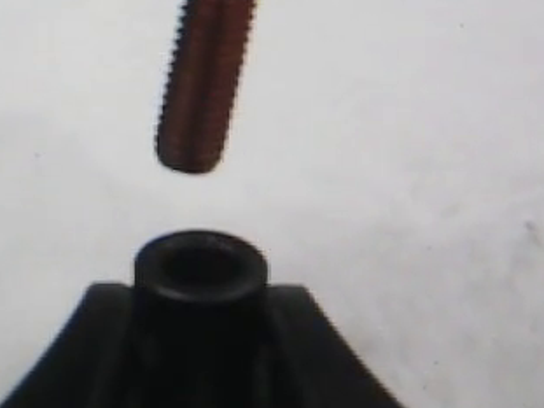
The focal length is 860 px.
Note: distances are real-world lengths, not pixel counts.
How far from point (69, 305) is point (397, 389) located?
0.505 ft

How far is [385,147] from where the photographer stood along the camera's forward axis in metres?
0.45

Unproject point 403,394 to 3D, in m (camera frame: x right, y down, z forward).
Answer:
(0.053, 0.077, 0.364)

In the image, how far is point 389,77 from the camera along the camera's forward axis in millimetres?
490

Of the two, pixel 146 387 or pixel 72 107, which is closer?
pixel 146 387

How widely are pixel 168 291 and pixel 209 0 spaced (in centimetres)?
3.6

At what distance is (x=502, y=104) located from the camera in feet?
1.54

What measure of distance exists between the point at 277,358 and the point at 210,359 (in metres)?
0.01

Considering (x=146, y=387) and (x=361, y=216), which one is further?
(x=361, y=216)

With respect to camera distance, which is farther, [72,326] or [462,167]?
[462,167]

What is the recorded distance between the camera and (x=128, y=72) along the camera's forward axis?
512 millimetres

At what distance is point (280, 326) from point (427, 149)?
1.176 ft

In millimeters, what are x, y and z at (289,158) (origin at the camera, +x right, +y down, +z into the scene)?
(9, -24, 454)

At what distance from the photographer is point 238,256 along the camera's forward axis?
11.4cm

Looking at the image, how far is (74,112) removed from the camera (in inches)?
19.36

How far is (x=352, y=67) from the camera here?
498mm

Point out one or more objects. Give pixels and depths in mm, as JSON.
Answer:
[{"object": "black sleeve", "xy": [200, 377], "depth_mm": 109}]

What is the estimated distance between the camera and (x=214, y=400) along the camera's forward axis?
0.11 metres
